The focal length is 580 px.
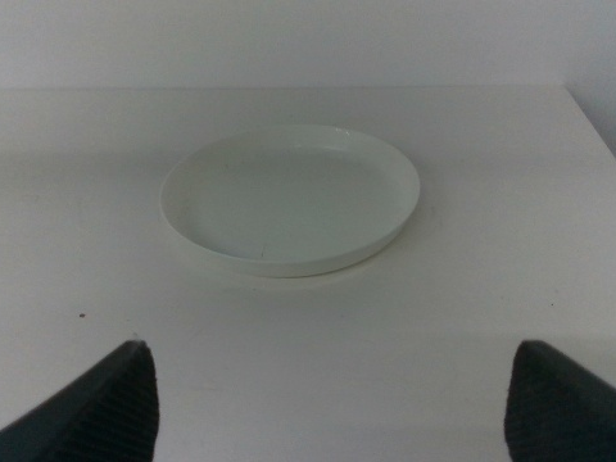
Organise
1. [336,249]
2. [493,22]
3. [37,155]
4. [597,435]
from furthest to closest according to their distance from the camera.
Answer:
[493,22] → [37,155] → [336,249] → [597,435]

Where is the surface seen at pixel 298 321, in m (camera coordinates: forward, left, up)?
(0.329, 0.005, -0.052)

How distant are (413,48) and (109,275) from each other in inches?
15.22

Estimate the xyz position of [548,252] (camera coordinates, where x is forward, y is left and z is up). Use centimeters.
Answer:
(37.6, -15.4, -1.4)

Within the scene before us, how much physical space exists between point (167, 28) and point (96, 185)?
0.704 ft

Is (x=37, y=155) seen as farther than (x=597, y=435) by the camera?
Yes

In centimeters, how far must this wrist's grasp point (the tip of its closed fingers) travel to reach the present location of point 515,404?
3.7

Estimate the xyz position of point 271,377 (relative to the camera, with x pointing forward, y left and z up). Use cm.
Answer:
(29.6, 1.9, -7.5)

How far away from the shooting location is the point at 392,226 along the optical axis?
0.377m

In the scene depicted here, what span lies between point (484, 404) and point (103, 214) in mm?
290

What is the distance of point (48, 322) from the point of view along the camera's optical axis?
0.331 meters

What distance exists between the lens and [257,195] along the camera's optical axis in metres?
0.435

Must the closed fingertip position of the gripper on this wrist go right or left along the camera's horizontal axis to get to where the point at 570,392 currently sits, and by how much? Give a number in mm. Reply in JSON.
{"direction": "right", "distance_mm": 38}

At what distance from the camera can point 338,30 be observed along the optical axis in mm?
583

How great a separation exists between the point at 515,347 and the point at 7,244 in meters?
0.330

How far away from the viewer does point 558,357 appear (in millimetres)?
108

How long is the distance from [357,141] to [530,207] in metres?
0.143

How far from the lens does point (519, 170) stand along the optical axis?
18.24 inches

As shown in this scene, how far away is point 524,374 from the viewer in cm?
11.1

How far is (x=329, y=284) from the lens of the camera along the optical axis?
1.166 feet

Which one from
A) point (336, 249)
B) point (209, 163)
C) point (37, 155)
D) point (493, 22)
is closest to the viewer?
point (336, 249)

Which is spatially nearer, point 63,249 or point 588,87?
point 63,249

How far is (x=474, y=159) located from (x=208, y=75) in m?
0.297

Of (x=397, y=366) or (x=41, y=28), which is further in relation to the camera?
(x=41, y=28)

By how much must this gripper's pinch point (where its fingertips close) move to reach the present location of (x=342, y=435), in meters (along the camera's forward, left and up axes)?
(0.149, -0.011, -0.062)

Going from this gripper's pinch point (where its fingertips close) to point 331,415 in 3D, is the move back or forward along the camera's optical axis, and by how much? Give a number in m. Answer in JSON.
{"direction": "forward", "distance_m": 0.158}

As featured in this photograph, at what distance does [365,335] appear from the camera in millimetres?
319
